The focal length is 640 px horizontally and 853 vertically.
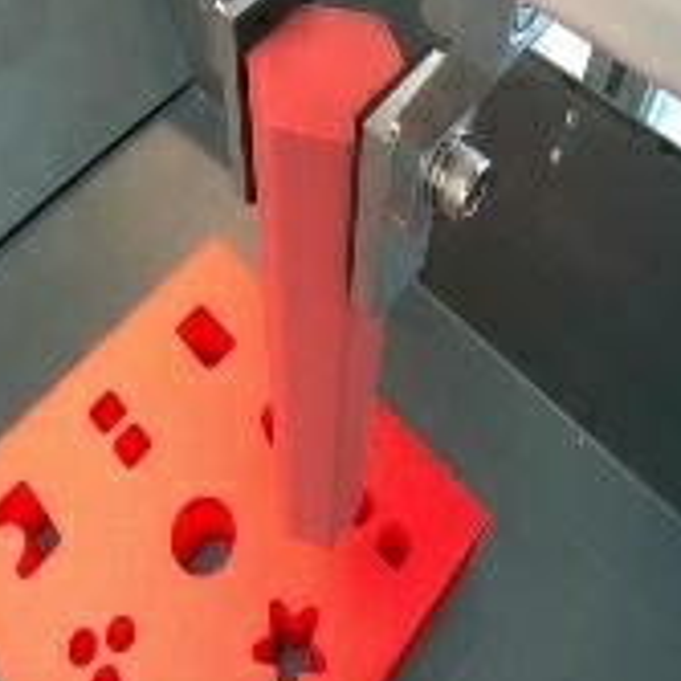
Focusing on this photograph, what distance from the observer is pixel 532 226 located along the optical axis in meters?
0.388

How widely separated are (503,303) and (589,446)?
0.302 ft

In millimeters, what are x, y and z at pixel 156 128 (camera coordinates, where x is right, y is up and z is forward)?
(-163, 141, 553)

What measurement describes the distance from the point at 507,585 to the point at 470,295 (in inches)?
5.89

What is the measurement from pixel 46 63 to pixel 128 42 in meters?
0.070

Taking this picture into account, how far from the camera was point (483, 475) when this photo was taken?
0.426m

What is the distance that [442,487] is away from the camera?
1.203 ft

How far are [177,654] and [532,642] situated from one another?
20.6 centimetres

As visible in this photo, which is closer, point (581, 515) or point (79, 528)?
point (79, 528)

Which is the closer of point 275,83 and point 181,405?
point 275,83

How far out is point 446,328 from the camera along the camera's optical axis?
1.560 ft

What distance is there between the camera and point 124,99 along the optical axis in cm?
53.8

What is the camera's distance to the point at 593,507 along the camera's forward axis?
421 millimetres

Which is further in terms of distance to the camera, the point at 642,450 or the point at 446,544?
the point at 642,450

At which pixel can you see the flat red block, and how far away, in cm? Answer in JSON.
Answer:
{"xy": [373, 605], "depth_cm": 33.4}

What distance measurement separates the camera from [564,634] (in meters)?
0.384

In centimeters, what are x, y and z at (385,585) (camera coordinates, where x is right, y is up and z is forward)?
(2.3, -9.8, 34.0)

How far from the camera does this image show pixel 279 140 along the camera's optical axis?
128 mm
